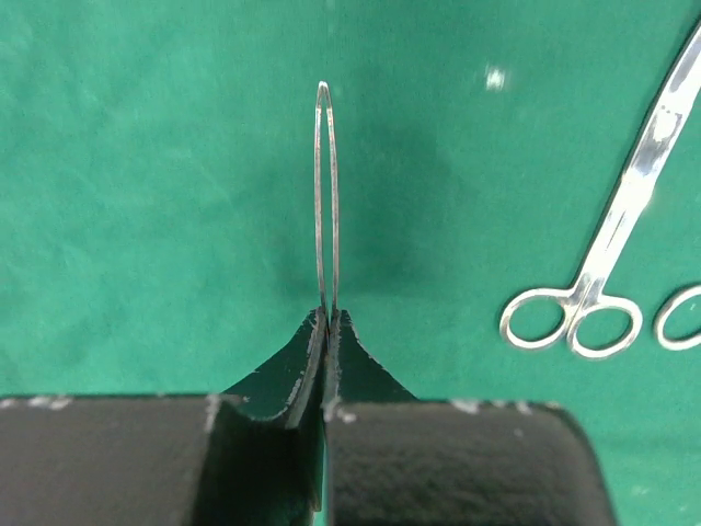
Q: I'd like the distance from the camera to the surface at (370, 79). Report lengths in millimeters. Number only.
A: 126
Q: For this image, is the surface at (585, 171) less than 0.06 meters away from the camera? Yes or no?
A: No.
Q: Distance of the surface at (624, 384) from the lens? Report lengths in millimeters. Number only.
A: 178
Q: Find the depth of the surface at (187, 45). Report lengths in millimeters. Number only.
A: 125
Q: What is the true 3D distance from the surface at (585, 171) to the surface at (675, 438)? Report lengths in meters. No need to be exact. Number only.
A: 0.14
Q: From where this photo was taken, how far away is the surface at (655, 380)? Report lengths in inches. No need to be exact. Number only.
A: 7
